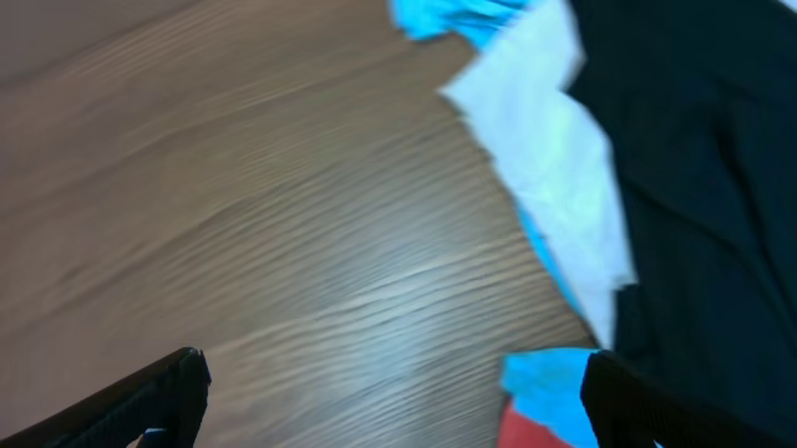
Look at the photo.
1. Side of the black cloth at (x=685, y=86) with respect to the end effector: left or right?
right
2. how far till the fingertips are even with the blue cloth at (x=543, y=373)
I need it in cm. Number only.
14.9
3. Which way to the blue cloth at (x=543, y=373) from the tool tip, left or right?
right
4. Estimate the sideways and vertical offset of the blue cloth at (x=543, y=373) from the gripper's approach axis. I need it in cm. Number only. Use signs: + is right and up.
10.7, -15.1
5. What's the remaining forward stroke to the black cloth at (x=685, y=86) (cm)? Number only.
26.6
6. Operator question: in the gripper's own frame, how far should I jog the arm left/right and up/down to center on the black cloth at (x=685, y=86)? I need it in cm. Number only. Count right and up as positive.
23.1, 3.7
